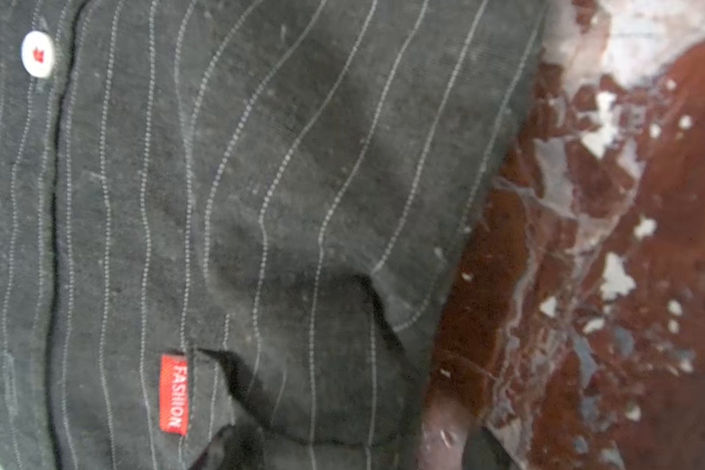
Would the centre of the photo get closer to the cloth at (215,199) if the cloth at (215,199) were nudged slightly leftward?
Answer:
no
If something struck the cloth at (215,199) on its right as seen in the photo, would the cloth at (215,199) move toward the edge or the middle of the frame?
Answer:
the edge
